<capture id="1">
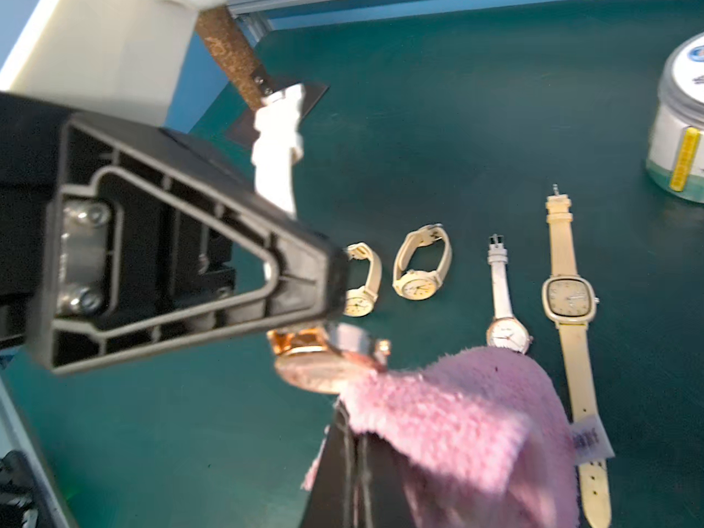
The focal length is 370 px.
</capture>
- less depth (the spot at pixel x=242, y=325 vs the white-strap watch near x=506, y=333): spot at pixel x=242, y=325
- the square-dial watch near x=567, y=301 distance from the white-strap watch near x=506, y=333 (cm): 5
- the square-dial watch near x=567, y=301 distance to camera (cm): 29
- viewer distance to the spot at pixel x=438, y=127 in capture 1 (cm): 44
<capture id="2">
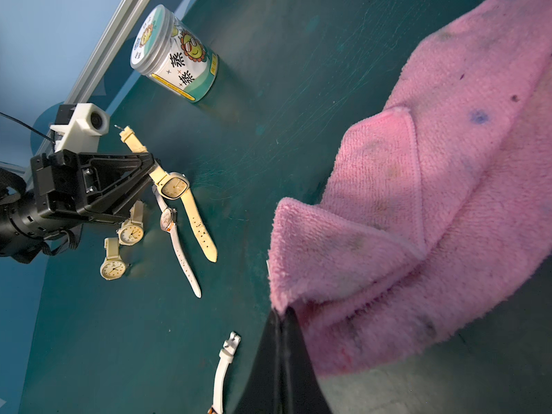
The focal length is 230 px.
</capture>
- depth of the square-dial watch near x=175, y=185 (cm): 30
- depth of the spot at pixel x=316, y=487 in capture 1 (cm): 8
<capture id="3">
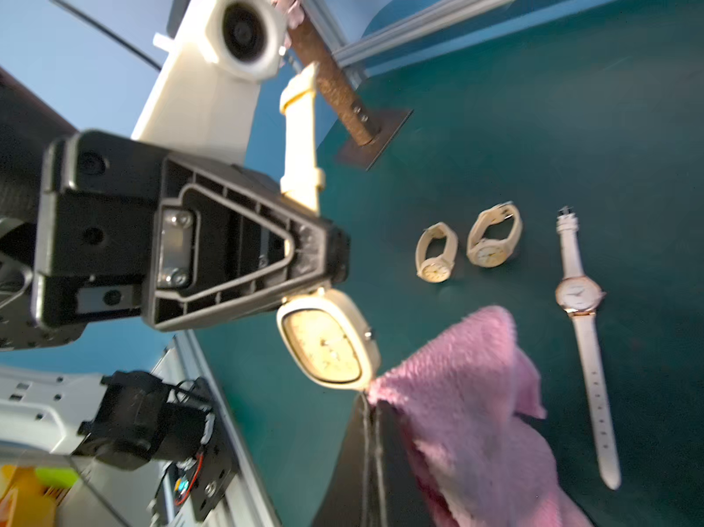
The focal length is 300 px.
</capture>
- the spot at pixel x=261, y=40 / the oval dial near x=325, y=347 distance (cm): 12
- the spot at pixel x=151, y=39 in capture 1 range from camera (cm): 11
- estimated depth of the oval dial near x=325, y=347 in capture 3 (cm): 10
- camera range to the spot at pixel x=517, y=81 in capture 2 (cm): 12
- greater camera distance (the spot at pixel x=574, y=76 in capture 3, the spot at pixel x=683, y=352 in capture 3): spot at pixel x=574, y=76 in capture 3
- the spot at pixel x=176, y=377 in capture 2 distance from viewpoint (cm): 26
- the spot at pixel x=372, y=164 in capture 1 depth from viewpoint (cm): 46
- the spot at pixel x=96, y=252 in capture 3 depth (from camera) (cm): 11
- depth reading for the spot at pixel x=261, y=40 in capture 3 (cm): 13
